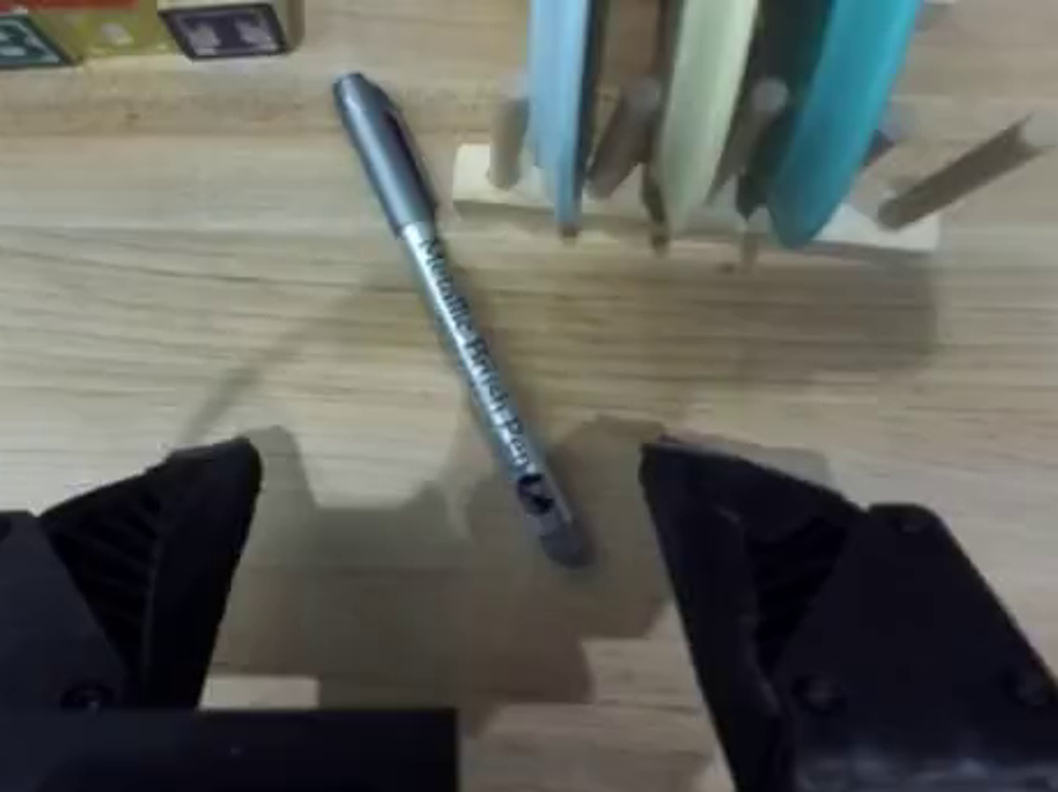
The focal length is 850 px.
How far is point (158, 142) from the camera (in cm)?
23.7
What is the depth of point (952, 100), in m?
0.24
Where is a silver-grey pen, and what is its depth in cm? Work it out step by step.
Position in the image: (380, 137)
Edges: (351, 75), (577, 564)
Apparent size = sqrt((577 - 351)**2 + (564 - 75)**2) = 539 px
Actual size ~ 14.6 cm
Distance from the camera = focal length * actual size / apparent size = 850 * 14.6 / 539 = 23.0 cm
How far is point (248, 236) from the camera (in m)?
0.23
